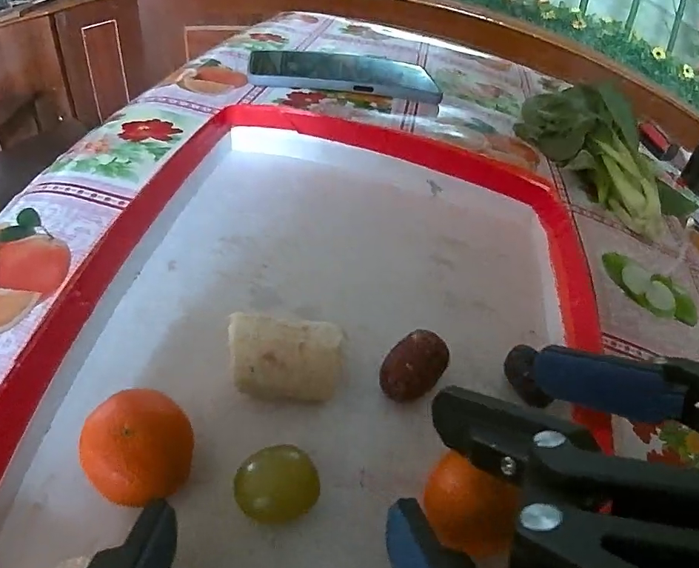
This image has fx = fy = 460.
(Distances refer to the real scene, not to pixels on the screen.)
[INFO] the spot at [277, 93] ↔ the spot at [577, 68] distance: 41.6 inches
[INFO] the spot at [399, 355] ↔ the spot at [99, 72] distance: 53.8 inches
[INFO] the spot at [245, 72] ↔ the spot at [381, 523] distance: 14.4 inches
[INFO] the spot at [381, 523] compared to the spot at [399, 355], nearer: The spot at [381, 523]
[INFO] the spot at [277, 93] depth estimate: 13.5 inches
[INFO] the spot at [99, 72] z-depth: 43.4 inches
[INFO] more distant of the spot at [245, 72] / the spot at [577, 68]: The spot at [577, 68]
